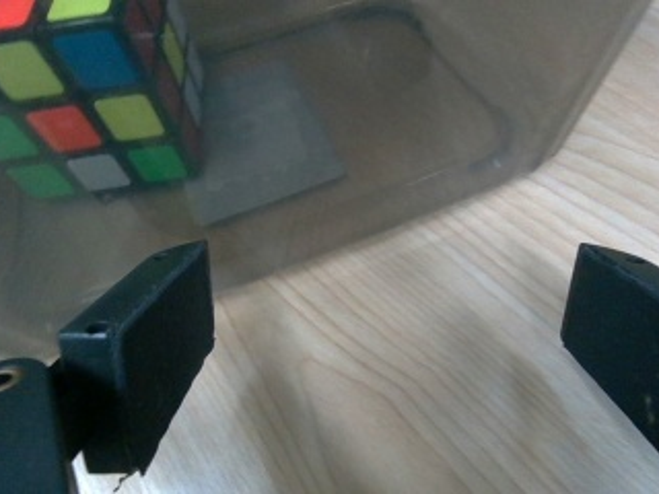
[INFO] the point at <637, 200> range from camera (centimeters): 13
[INFO] the point at <239, 466> camera depth (centimeters): 11
[INFO] depth reading for the point at <163, 449> (centimeters): 11
[INFO] Euclidean the point at <217, 363>–the point at <258, 307> (centimeters): 2
